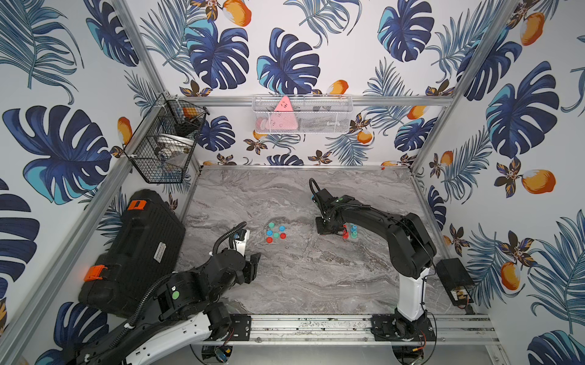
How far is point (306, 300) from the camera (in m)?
0.822
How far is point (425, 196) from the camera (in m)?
1.181
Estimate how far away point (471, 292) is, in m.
0.870
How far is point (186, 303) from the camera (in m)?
0.444
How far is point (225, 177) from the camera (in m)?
1.199
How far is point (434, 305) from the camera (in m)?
0.811
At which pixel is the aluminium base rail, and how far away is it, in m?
(267, 328), 0.773 m
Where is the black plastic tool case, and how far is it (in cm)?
(147, 249), 72.9 cm
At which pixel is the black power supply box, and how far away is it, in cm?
(458, 295), 81.3 cm
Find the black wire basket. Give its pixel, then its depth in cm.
(162, 151), 84.5 cm
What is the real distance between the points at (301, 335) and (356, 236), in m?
0.434
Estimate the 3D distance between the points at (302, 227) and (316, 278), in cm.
22.7
